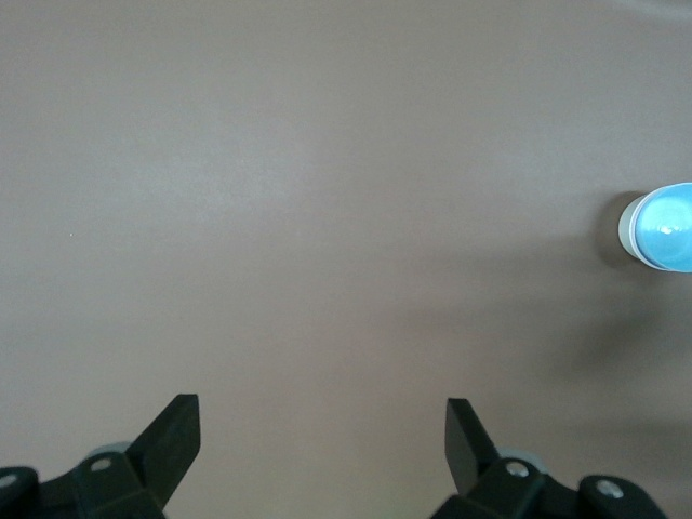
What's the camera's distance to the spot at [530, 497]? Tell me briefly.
Approximately 3.8 inches.
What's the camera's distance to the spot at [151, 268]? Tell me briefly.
Approximately 25.0 inches.
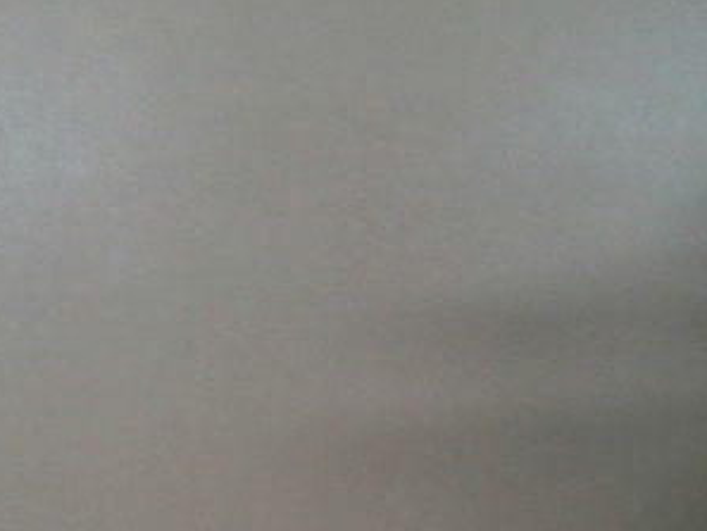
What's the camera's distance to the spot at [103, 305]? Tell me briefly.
Approximately 24.0 inches.
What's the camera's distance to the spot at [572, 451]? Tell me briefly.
Approximately 25.8 inches.
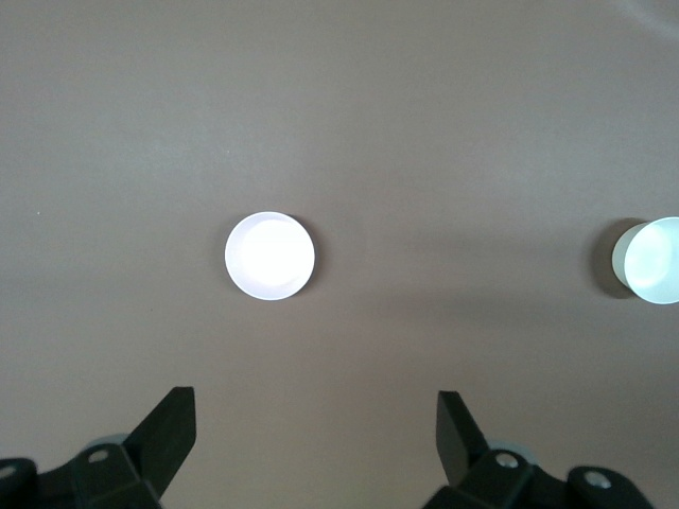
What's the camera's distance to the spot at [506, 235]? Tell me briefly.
Approximately 23.1 inches.
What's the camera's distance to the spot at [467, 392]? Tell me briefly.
Approximately 24.3 inches.
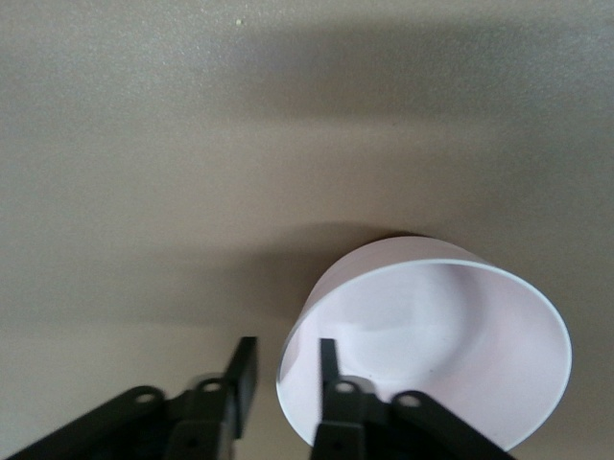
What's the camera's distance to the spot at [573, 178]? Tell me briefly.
Approximately 6.4 inches.
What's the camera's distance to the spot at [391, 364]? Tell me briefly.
Approximately 7.7 inches.
